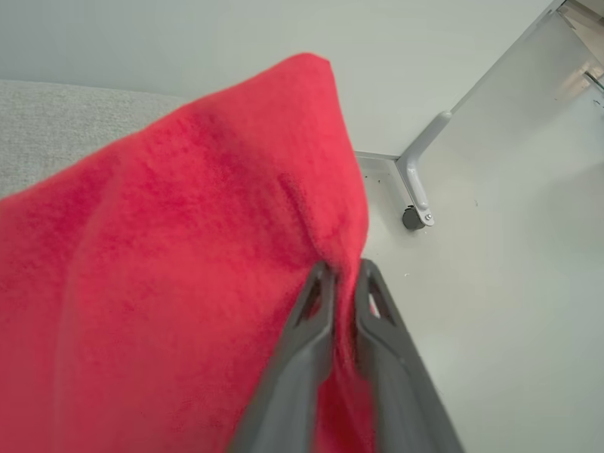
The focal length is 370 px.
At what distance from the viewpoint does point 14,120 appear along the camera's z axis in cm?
26.3

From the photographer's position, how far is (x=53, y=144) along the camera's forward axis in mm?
265

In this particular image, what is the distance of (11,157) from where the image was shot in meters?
0.247

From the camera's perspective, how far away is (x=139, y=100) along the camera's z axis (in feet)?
1.055

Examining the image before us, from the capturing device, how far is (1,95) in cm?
27.1
